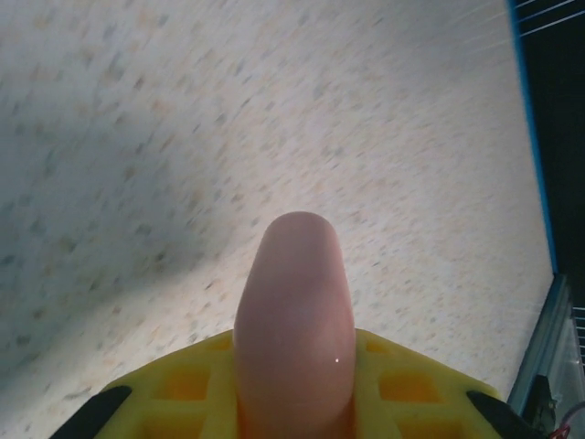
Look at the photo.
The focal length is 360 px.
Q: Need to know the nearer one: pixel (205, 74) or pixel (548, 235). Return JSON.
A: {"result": "pixel (205, 74)"}
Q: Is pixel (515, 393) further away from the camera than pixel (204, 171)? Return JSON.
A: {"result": true}
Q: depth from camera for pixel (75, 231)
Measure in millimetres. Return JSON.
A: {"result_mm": 104}
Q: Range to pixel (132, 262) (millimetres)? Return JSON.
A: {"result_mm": 114}
